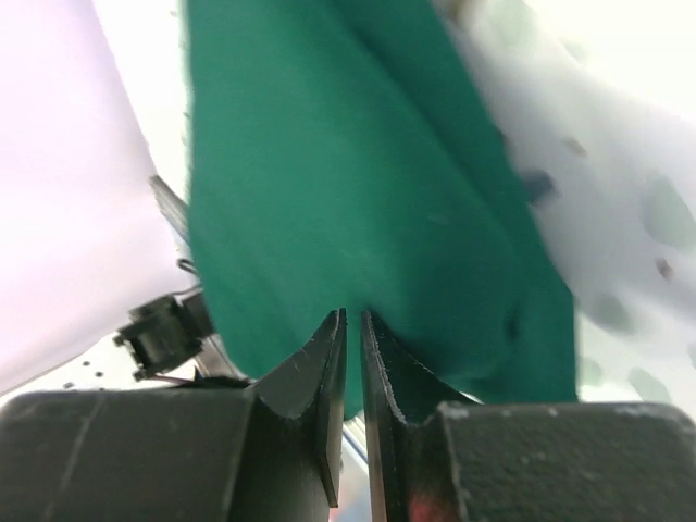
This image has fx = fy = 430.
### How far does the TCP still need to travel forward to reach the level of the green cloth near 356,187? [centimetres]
3.4

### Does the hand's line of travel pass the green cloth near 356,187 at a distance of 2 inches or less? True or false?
true

